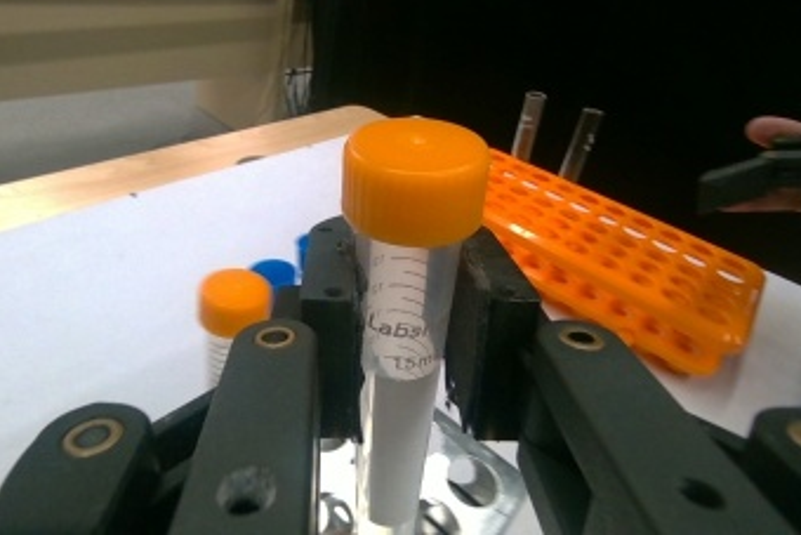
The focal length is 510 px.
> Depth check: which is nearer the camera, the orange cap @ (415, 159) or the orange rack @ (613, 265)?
the orange cap
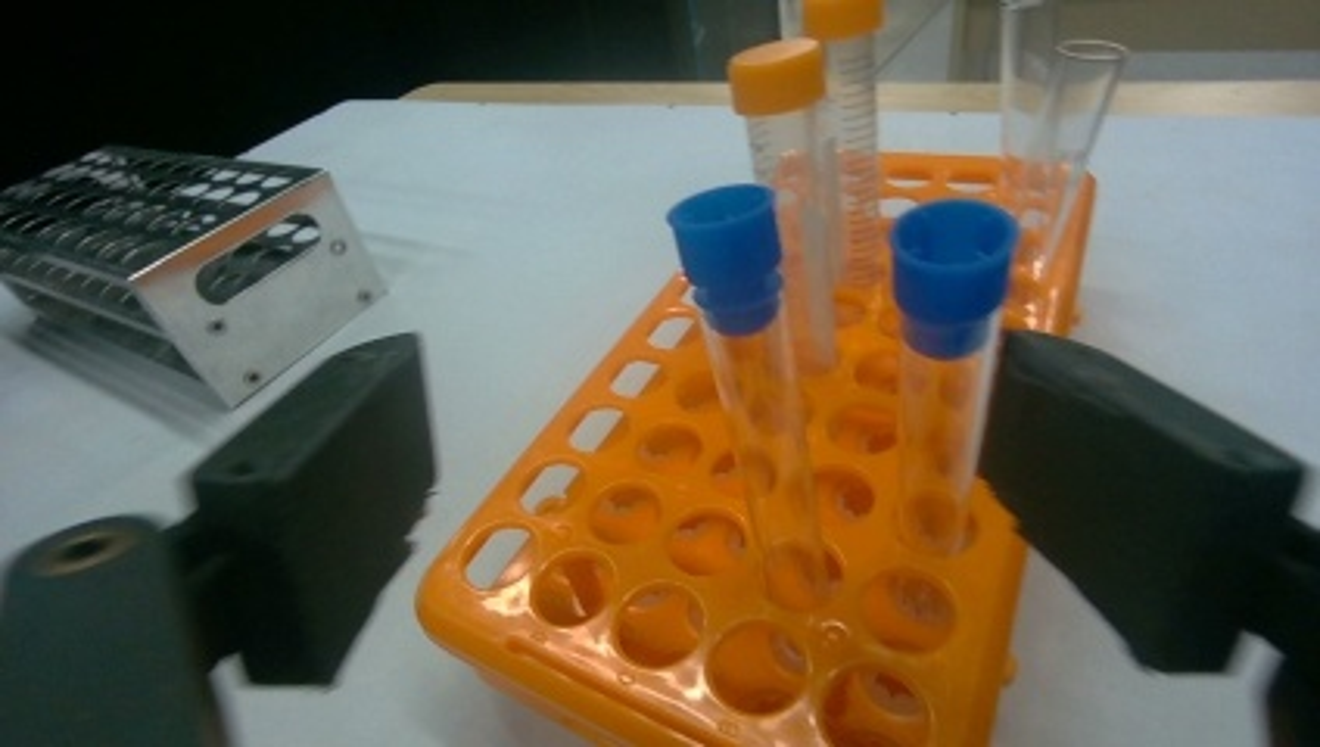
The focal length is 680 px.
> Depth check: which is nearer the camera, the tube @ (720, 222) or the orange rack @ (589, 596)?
the tube
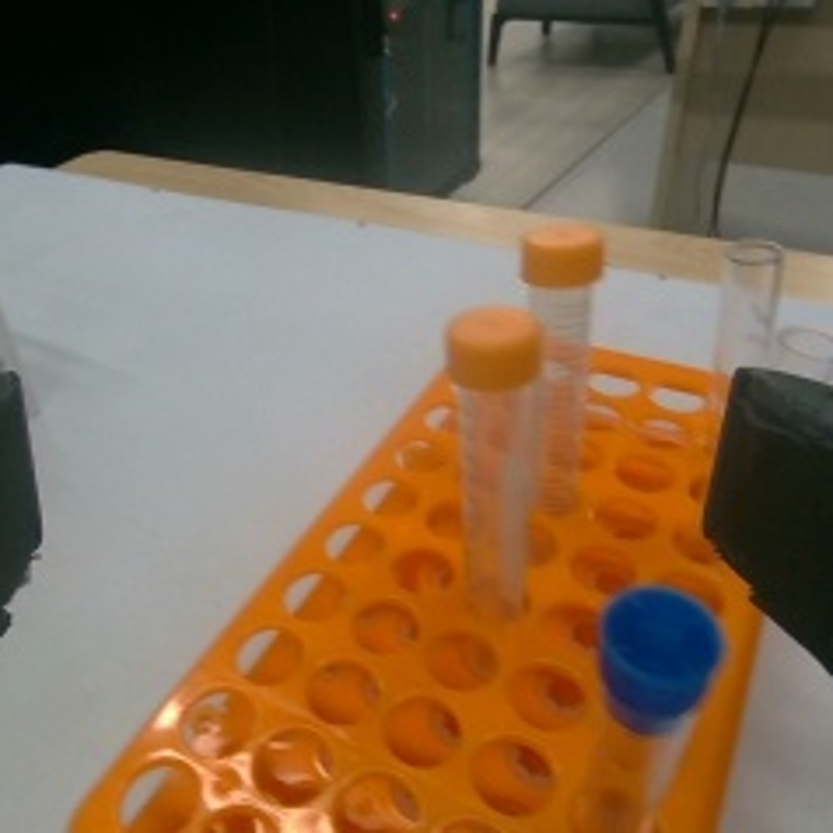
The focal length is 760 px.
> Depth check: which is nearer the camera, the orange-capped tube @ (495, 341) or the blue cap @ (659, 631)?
the blue cap
